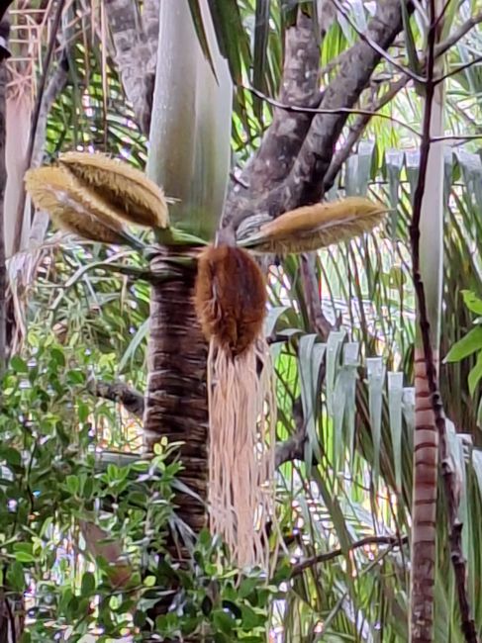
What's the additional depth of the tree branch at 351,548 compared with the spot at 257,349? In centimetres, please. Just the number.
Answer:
75
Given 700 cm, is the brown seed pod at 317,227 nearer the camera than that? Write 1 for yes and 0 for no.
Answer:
1
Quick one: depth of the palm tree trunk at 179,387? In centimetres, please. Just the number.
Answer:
320
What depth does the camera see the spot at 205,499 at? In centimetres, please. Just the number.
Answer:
319
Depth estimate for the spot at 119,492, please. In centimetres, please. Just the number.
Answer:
292
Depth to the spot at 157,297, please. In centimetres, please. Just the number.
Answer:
324
